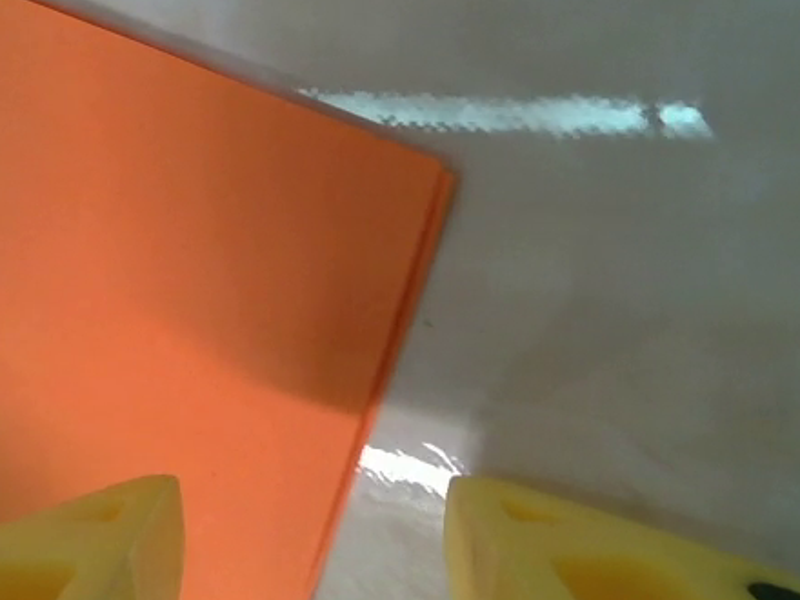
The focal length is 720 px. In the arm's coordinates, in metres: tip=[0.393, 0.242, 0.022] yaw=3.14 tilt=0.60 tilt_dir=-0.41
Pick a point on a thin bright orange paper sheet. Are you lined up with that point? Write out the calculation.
Thin bright orange paper sheet: pixel (188, 253)
Going straight down, the gripper lands at: (364, 462)
Offset right in the image ≈ -0.030 m
Offset up in the image ≈ 0.028 m
Image right, in the arm's axes = (cos(yaw), sin(yaw)) = (cos(3.14), sin(3.14)) = (-1.000, 0.002)
Image up, in the arm's axes = (-sin(yaw), cos(yaw)) = (-0.002, -1.000)
Move = offset right × image right + offset up × image up = -0.030 × (-1.000, 0.002) + 0.028 × (-0.002, -1.000) = (0.030, -0.028) m
Goal = tip + move = (0.393, 0.242) + (0.030, -0.028) = (0.423, 0.214) m
Distance to move = √(0.030² + (-0.028)²) = 0.041 m
Lined up (within 0.02 m)? 0.041 ≥ 0.02, so no
